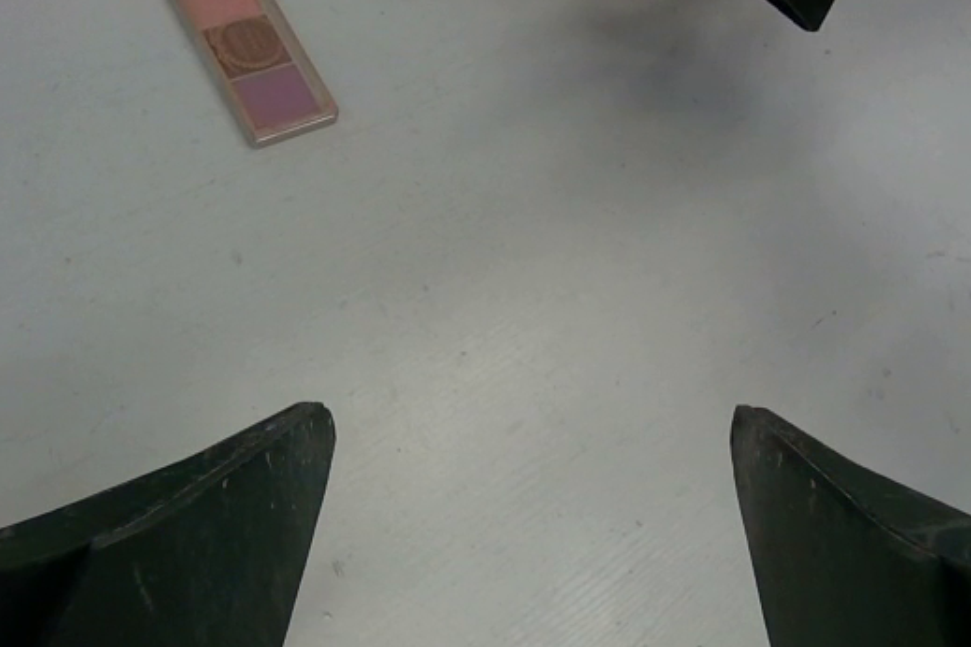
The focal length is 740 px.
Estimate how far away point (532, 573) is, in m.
0.341
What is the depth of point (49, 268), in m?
0.318
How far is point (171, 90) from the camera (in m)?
0.360
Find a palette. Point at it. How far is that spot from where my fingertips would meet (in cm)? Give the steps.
Where the fingertips would meet: pixel (528, 422), depth ≈ 14.9 cm
Palette: pixel (272, 85), depth ≈ 37.3 cm
Ahead = object depth - fingertip depth = 37.3 - 14.9 = 22.4 cm
Right of the fingertips ≈ -13.9 cm
Down from the fingertips ≈ -14.7 cm
Total distance = sqrt(ahead^2 + right^2 + down^2) = sqrt(22.4^2 + (-13.9)^2 + (-14.7)^2) = 30.2 cm
